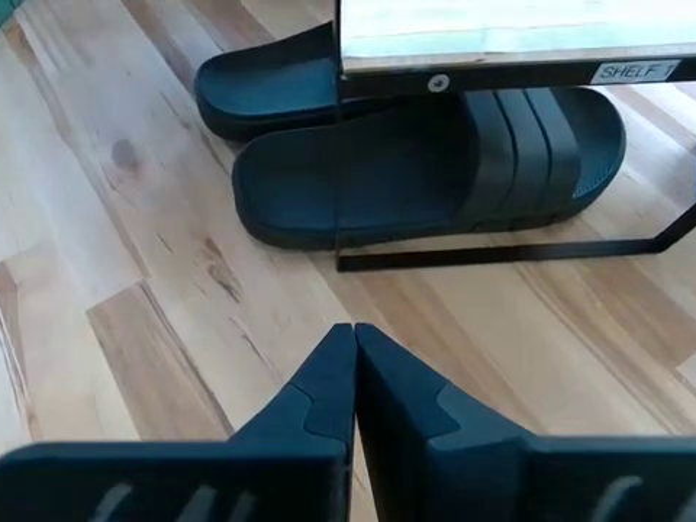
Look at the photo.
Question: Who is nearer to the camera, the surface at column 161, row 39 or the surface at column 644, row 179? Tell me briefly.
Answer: the surface at column 644, row 179

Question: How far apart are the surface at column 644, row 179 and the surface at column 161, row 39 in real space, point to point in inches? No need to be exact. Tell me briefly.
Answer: I get 15 inches.

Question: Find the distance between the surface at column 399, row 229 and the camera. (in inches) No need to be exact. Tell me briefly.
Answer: Looks like 11 inches.

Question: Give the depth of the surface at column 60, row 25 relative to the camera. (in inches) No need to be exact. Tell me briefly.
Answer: The camera is 16 inches from the surface at column 60, row 25.

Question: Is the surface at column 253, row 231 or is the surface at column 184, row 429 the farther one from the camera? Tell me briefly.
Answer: I think the surface at column 253, row 231.

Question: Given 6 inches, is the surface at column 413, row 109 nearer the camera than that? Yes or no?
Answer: No

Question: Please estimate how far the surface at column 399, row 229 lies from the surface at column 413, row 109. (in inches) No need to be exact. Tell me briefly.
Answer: ~4 inches

